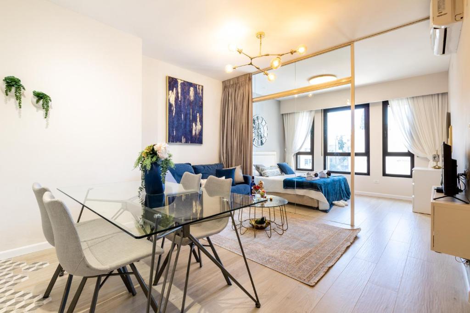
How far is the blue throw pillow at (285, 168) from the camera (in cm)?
444.9
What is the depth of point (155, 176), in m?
1.94
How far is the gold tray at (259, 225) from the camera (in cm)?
310.7
